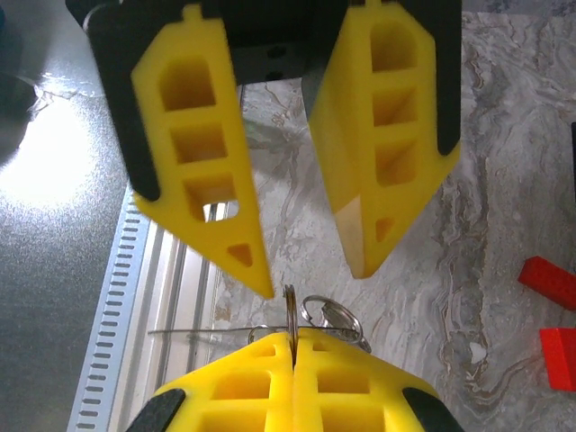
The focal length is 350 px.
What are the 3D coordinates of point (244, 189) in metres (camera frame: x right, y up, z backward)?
(-0.010, 0.006, -0.078)

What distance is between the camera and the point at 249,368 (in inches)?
2.84

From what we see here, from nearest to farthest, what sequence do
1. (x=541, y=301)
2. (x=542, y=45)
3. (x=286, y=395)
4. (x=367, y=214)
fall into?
1. (x=286, y=395)
2. (x=367, y=214)
3. (x=541, y=301)
4. (x=542, y=45)

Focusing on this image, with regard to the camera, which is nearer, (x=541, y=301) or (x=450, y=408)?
(x=450, y=408)

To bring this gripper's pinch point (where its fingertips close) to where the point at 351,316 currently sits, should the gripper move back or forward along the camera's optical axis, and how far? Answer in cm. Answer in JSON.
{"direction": "forward", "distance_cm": 29.6}

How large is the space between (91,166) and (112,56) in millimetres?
443

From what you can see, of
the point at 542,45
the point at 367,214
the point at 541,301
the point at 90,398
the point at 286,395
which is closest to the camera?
the point at 286,395

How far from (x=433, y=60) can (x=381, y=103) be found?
1.4 cm

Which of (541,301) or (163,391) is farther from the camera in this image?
(541,301)

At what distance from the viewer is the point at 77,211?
1.409 ft

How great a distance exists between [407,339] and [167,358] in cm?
25.9

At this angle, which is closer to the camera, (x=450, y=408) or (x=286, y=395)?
(x=286, y=395)

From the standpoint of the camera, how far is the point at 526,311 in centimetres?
39.6

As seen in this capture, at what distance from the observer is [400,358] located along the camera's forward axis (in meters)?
0.38

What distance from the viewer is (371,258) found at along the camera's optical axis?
3.41 inches

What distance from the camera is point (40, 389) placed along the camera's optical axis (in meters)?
0.36

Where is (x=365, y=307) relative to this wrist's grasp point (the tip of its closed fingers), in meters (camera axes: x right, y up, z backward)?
(0.085, -0.067, -0.301)

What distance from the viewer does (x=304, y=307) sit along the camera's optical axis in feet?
1.25

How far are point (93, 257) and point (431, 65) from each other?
43.0cm

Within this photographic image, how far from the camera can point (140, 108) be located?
71 mm

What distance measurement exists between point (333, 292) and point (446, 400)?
0.523ft

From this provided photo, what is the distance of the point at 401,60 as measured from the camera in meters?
0.08

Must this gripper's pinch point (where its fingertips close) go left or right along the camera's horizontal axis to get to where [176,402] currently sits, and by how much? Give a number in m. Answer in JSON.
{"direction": "left", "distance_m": 0.020}

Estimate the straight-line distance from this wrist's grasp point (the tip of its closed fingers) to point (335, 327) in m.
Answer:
0.31

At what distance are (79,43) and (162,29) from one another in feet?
1.91

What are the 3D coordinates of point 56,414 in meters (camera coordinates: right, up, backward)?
(-0.235, -0.200, -0.351)

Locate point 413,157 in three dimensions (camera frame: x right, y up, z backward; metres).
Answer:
(0.030, 0.014, -0.084)
